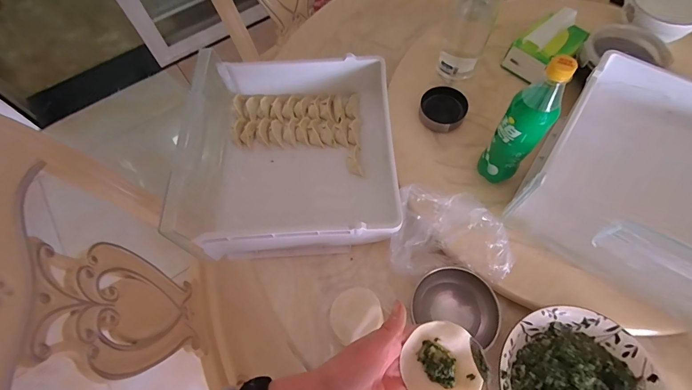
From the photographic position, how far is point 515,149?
0.50m

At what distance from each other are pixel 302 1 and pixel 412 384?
1.12 metres

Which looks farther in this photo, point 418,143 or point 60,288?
point 418,143

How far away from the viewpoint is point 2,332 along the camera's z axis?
15.54 inches

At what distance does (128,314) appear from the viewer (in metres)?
0.58

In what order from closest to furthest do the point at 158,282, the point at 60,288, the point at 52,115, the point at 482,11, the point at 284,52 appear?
the point at 60,288
the point at 482,11
the point at 158,282
the point at 284,52
the point at 52,115

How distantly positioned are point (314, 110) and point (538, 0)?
0.64m

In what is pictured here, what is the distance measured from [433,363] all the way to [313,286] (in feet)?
0.91

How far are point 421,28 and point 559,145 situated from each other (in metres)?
0.49

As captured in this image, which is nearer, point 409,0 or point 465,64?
point 465,64

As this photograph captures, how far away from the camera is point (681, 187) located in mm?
574

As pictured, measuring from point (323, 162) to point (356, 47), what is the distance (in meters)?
0.33

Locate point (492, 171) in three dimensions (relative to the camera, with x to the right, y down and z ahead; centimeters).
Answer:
(24.0, -3.8, 56.8)

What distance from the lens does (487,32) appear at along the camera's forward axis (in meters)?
0.63

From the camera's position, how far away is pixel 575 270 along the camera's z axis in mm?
527

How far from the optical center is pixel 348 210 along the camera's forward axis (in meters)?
0.67

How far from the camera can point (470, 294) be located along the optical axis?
50.9cm

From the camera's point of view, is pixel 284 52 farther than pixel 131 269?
Yes

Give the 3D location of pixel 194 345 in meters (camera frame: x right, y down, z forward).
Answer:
(-0.312, 0.311, 0.713)

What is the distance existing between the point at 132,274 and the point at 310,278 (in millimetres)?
328

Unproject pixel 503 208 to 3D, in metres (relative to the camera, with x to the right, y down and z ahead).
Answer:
(0.263, 0.023, 0.579)

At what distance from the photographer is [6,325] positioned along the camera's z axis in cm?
40.2

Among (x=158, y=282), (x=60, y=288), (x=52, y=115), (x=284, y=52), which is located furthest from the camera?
(x=52, y=115)
